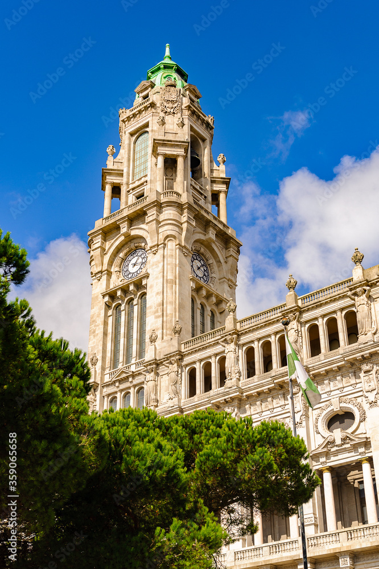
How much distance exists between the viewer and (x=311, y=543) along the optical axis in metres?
35.0

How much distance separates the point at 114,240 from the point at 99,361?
12.0 m

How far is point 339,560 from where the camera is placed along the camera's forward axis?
33.7 metres

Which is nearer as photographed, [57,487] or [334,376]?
[57,487]

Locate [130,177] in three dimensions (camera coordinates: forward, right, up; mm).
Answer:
(68438, -6068, 10888)

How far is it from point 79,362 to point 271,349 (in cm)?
2118

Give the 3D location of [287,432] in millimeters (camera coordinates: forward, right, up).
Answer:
(28984, 4218, -6407)

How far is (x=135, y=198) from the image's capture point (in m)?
65.9

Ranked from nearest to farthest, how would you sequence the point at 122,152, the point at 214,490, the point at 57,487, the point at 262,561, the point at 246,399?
the point at 57,487
the point at 214,490
the point at 262,561
the point at 246,399
the point at 122,152

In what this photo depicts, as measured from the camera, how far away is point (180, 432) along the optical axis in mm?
29250

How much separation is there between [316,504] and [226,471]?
11.8 meters

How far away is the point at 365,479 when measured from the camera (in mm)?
36156

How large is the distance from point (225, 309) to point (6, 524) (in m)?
39.5

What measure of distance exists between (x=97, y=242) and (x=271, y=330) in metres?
25.1

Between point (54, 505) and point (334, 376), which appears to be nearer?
point (54, 505)

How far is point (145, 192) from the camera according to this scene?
210 ft

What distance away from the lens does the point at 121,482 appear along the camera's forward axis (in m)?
24.9

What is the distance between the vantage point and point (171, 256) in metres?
57.2

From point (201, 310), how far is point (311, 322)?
59.7 ft

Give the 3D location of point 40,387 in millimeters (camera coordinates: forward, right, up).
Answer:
(21422, -4772, -3299)

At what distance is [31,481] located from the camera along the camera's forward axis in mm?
21094

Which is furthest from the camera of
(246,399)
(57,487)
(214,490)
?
(246,399)
